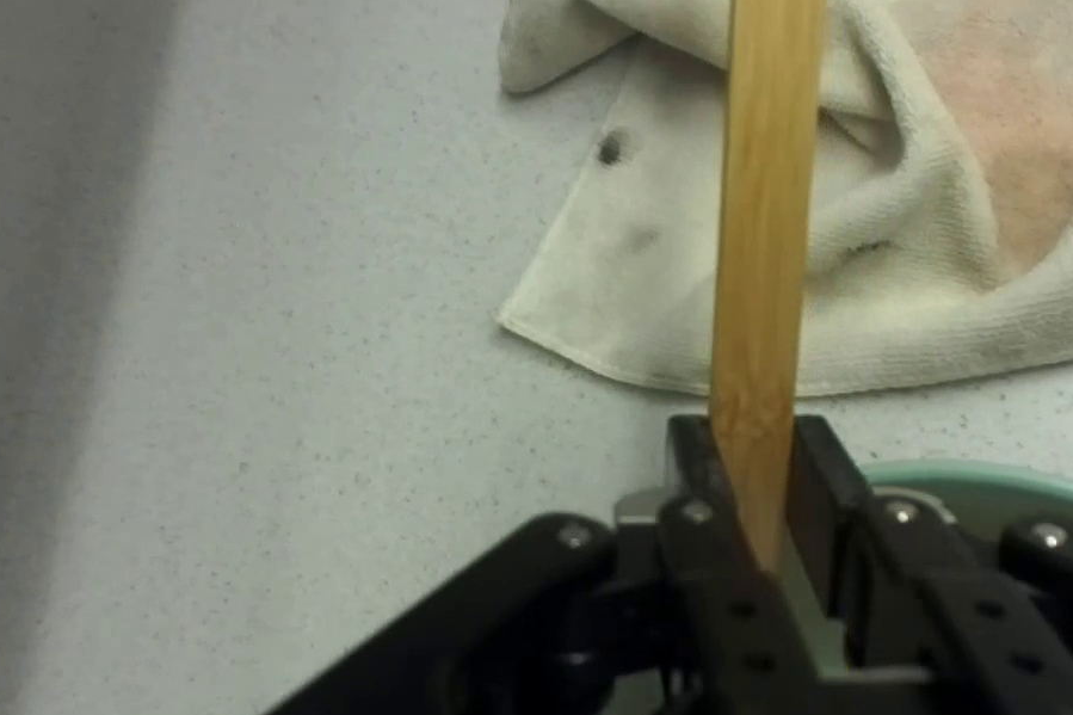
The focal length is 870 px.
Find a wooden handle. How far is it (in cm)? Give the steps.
Position in the image: (762, 442)
Opposite edges: (720, 245), (805, 251)
Span in the image = sqrt((805 - 720)^2 + (251 - 245)^2) = 85 px
True span: about 1.5 cm
Distance = focal length * true span / span in the image = 870 * 1.5 / 85 = 15.4 cm
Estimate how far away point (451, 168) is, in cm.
37.2
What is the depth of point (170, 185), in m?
0.44
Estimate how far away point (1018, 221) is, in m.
0.27
